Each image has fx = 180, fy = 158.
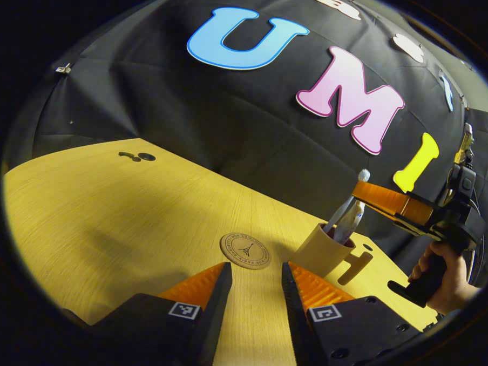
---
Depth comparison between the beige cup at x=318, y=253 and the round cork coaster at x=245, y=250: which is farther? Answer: the round cork coaster
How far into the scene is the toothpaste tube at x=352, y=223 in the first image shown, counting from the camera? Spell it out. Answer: eight inches
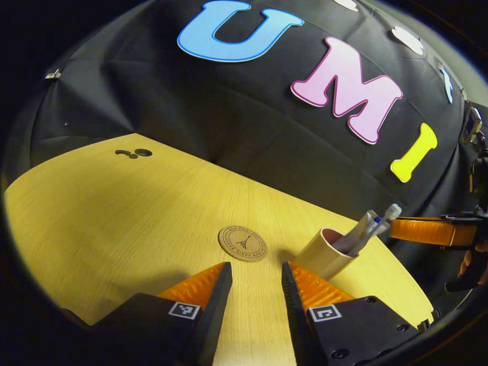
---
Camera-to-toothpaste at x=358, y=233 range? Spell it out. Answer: eight inches
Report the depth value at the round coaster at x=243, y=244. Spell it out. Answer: eleven inches
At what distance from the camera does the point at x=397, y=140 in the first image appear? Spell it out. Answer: seventeen inches
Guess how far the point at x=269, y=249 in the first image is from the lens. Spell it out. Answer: eleven inches
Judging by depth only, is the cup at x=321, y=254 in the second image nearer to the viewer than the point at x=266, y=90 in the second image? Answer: yes
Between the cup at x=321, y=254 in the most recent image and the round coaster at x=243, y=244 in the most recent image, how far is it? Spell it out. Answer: five inches
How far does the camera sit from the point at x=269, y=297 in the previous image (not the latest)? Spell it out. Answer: seven inches
